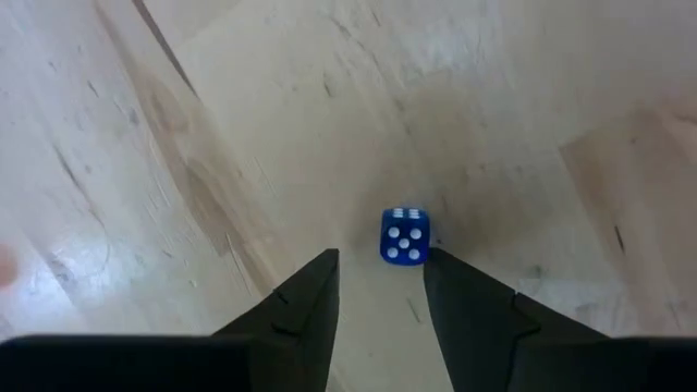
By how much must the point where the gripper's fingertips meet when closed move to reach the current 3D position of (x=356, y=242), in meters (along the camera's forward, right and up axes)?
(0.004, -0.009, 0.005)

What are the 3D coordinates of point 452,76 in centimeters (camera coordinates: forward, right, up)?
(9.9, 2.8, 3.5)

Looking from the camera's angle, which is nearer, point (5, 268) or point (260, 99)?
point (260, 99)

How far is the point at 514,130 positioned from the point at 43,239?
0.548 ft

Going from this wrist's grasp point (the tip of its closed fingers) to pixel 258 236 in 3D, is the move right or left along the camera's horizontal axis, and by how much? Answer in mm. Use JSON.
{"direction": "left", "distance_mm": 41}

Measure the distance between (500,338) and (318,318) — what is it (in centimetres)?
3.4

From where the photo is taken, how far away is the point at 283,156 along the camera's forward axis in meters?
0.110

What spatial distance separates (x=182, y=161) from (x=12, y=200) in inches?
2.78

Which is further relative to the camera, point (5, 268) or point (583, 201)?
point (5, 268)

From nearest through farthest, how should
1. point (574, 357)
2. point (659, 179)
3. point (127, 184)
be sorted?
point (574, 357)
point (659, 179)
point (127, 184)

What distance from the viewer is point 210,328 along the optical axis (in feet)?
0.418

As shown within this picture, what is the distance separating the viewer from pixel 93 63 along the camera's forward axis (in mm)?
112

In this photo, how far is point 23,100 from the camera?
11.8cm

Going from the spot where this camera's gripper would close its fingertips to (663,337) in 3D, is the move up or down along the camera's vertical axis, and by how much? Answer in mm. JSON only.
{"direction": "down", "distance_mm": 23}

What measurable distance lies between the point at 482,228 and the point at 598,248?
34 mm

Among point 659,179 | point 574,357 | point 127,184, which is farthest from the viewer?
point 127,184

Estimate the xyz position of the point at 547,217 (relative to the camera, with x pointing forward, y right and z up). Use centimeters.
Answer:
(10.4, 5.8, -0.5)

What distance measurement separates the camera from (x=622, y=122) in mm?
96

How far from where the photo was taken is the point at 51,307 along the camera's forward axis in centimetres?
13.5

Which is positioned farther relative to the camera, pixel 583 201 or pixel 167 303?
pixel 167 303

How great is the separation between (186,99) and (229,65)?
0.059ft

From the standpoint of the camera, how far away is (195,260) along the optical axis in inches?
4.82

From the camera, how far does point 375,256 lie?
0.113m

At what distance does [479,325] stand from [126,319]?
128 mm

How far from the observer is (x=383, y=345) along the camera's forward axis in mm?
120

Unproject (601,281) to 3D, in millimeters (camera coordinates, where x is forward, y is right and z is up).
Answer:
(105, 76, -25)

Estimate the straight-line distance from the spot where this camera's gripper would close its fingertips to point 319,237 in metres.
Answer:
0.022
